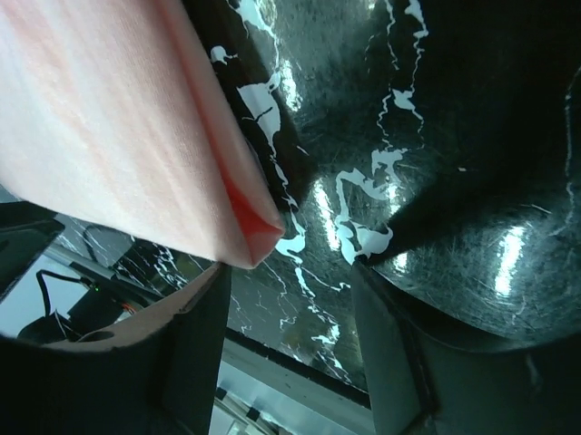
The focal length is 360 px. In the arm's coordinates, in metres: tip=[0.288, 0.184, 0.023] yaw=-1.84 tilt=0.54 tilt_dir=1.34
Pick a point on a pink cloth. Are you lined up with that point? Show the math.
Pink cloth: at (122, 138)
Going straight down, the gripper lands at: (307, 241)
Offset right in the image ≈ -0.057 m
Offset up in the image ≈ 0.054 m
Image right, in the arm's axes = (cos(yaw), sin(yaw)) = (cos(-1.84), sin(-1.84)) = (-0.266, -0.964)
Image up, in the arm's axes = (-sin(yaw), cos(yaw)) = (0.964, -0.266)
Move = offset right * image right + offset up * image up = -0.057 * (-0.266, -0.964) + 0.054 * (0.964, -0.266) = (0.067, 0.041) m
New position = tip + move = (0.288, 0.184) + (0.067, 0.041) = (0.355, 0.225) m
Length of the move = sqrt(0.067^2 + 0.041^2) = 0.079 m
Lined up (within 0.02 m)? 0.079 >= 0.02, so no
